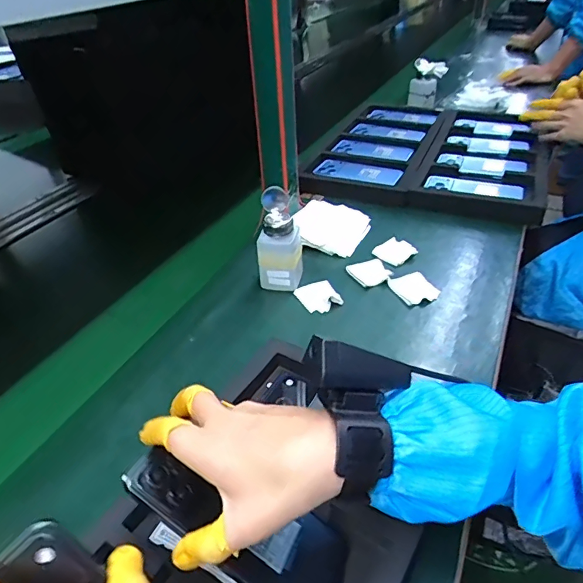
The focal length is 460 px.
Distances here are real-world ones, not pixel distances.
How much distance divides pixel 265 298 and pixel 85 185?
61.6 cm

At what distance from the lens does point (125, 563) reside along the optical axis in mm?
264

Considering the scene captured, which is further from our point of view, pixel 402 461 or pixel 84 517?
pixel 84 517

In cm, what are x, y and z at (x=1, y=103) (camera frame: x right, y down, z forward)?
(-82.5, -53.5, 130.5)

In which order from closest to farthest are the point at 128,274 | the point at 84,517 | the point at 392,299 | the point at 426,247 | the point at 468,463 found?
the point at 468,463, the point at 84,517, the point at 392,299, the point at 426,247, the point at 128,274

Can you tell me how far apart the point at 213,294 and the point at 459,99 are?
87.5 cm

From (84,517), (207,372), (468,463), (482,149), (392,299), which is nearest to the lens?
(468,463)

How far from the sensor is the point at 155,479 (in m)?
0.315

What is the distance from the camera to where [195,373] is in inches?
20.66

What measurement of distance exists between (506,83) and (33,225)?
121.0 cm

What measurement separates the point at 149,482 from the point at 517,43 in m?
1.692

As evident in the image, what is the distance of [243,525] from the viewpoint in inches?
10.75

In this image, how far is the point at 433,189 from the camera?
78.2 centimetres

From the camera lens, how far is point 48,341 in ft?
3.948

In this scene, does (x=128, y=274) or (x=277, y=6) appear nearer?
(x=277, y=6)

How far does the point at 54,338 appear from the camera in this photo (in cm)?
120.8

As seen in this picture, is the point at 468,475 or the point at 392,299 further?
the point at 392,299

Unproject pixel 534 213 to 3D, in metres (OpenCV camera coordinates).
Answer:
(0.382, -0.122, 0.721)

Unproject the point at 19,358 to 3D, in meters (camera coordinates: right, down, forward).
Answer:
(-0.689, 0.170, 1.163)

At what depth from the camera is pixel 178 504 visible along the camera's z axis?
12.25 inches

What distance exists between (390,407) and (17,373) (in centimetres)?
114.1

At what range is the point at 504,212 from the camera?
72.3cm

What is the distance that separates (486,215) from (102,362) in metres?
0.613
